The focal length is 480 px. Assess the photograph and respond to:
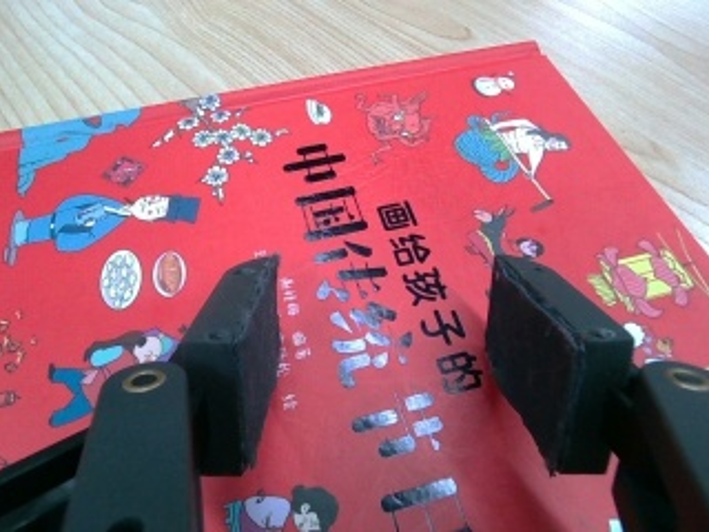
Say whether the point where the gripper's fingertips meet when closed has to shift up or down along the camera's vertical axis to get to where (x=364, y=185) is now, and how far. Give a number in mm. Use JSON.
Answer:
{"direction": "up", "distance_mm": 29}

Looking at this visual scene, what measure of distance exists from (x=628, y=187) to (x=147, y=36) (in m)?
0.19

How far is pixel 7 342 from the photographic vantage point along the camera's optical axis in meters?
0.11

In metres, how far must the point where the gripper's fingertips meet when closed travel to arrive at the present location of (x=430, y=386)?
0.02

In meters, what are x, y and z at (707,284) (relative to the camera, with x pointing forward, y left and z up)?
(0.119, -0.087, -0.005)

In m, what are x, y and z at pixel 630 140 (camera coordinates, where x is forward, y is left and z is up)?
(0.162, -0.092, 0.042)

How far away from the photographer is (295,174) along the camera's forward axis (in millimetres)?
138

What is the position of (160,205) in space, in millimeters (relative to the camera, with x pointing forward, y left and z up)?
(131, 53, 17)

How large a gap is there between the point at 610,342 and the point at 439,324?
0.05 metres

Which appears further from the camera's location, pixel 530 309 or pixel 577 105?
pixel 577 105

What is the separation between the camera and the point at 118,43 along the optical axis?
19.1 cm

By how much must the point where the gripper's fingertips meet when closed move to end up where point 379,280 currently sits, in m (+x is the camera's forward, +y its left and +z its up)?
(0.006, 0.000, 0.003)

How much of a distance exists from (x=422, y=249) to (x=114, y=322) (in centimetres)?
7.7

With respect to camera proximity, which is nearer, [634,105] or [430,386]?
[430,386]

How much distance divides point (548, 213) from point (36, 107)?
177 millimetres

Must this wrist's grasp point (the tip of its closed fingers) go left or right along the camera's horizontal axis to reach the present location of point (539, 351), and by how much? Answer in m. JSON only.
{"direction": "right", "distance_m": 0.022}

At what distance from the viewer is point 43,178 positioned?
0.450ft

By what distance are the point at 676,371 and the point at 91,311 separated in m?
0.12

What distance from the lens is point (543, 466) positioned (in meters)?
0.10

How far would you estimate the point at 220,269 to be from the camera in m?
0.12

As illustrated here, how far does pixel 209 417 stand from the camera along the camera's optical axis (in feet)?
0.22

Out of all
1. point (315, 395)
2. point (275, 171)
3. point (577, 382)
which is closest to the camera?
point (577, 382)

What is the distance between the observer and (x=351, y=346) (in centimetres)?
10.9

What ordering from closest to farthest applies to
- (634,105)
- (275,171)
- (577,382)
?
(577,382), (275,171), (634,105)

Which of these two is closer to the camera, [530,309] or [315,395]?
[530,309]

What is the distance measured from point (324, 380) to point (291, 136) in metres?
0.08

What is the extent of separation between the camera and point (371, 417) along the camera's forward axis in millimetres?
101
